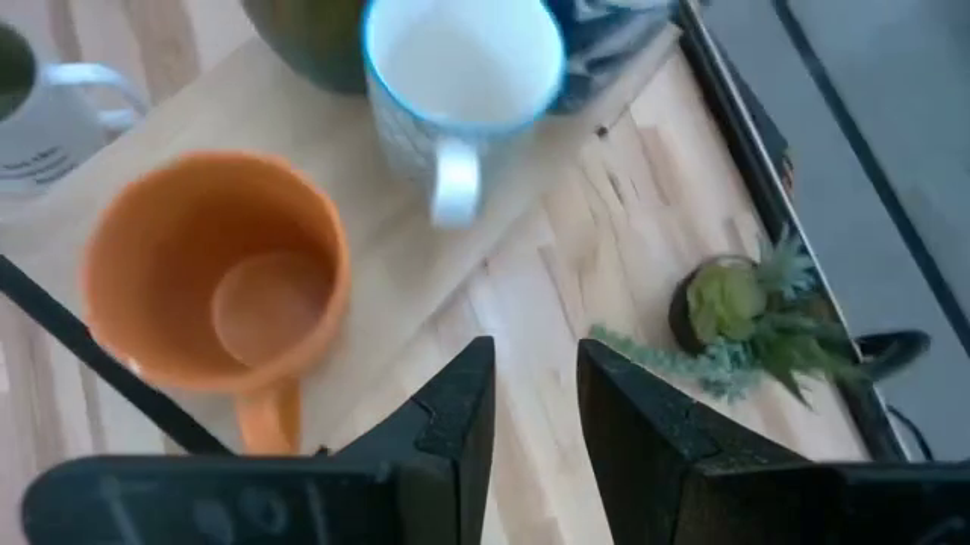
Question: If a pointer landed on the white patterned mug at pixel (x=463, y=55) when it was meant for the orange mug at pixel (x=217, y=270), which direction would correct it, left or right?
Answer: Left.

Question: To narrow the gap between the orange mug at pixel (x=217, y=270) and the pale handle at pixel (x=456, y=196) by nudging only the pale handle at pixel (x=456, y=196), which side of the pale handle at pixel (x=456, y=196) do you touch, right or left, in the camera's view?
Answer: Right.

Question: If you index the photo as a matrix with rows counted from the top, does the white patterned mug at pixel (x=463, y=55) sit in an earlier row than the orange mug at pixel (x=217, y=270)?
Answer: Yes.

